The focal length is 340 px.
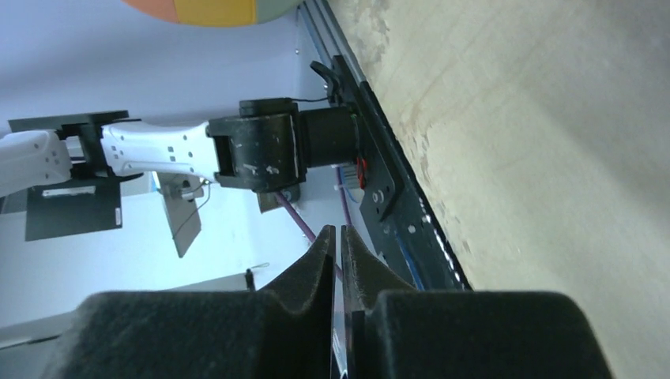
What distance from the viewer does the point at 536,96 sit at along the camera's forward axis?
0.168m

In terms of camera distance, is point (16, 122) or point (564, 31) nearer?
point (564, 31)

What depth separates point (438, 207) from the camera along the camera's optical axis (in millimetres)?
272

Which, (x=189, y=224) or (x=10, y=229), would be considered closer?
(x=189, y=224)

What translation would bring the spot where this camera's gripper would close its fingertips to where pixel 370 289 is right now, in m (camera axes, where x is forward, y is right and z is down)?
(-0.072, 0.008, 0.006)

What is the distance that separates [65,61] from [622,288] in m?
0.694

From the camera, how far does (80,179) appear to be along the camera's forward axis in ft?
1.410

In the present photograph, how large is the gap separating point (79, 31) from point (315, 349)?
625mm

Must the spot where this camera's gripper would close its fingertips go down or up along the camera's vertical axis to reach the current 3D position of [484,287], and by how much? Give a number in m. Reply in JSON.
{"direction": "down", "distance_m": 0.048}

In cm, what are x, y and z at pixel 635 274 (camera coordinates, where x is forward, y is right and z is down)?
(13.8, 12.0, 3.2)

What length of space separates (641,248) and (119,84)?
27.00 inches

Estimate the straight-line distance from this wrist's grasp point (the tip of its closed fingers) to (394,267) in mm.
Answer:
220

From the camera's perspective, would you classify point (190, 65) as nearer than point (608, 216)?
No

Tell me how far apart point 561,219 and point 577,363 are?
0.161 m

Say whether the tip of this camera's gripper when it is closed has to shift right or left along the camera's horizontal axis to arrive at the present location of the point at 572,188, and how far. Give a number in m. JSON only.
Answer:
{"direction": "right", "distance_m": 0.109}

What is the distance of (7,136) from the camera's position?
0.373m

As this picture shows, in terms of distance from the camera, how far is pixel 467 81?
21.4 cm

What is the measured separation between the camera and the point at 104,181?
43.7cm

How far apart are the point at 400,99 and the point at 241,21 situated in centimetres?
20.3

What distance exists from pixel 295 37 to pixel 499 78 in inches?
19.28

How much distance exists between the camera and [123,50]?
526 millimetres

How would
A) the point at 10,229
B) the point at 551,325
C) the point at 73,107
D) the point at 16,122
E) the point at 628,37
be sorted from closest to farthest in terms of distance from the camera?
1. the point at 551,325
2. the point at 628,37
3. the point at 16,122
4. the point at 73,107
5. the point at 10,229

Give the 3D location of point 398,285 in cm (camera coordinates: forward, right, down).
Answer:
(8.2, 1.4, 2.2)

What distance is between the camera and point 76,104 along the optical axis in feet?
1.889

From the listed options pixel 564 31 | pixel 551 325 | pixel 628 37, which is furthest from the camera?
pixel 564 31

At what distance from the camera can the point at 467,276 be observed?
25.0 cm

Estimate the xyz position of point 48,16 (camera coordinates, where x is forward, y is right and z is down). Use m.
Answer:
(0.461, -0.398, -0.242)
